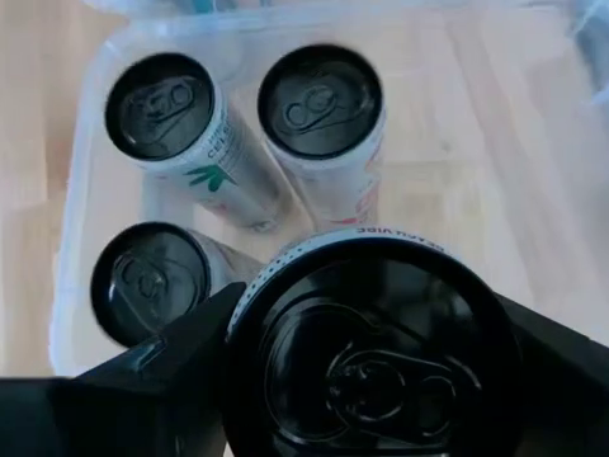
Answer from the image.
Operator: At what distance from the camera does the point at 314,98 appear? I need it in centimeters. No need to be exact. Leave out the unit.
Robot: 18
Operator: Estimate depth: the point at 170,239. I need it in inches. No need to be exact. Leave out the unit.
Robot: 7
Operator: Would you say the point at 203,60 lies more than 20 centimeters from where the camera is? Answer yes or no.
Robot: yes
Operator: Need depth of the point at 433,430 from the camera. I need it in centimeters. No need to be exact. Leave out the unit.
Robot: 7
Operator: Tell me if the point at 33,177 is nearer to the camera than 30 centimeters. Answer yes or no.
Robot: no
